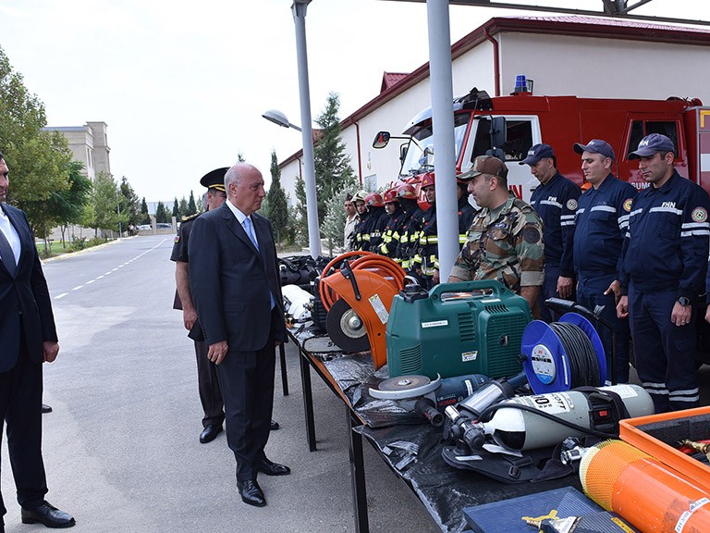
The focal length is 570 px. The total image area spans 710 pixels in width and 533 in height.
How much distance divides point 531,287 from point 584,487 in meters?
1.88

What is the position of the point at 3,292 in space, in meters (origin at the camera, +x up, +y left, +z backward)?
(-0.14, 1.92, -3.23)

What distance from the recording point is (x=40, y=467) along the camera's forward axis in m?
3.50

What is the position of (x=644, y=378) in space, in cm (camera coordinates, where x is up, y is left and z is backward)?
(-75, -193, -371)

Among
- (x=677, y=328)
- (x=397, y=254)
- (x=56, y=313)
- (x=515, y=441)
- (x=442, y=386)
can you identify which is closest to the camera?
(x=515, y=441)

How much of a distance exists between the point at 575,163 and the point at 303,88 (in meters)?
4.71

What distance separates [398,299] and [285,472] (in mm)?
1828

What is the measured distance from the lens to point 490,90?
12.4 m

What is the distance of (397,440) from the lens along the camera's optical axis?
2.22 m

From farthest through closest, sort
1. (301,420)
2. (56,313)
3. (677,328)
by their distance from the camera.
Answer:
(56,313)
(301,420)
(677,328)

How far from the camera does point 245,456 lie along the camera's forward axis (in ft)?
11.6

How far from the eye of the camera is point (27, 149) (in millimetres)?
27500

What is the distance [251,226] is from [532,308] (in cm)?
182

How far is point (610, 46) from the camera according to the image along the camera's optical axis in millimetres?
12630

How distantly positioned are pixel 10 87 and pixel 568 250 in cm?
3156

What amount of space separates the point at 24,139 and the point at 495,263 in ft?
98.7

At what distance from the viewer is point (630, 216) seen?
3685 mm

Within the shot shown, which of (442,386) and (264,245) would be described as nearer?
(442,386)

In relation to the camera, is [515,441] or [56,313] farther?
[56,313]

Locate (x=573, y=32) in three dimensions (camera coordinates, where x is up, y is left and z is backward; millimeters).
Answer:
(5138, -4813, -12353)

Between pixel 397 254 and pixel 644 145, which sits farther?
pixel 397 254

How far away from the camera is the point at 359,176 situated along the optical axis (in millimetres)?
23477

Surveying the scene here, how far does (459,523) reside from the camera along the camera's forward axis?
5.42 feet
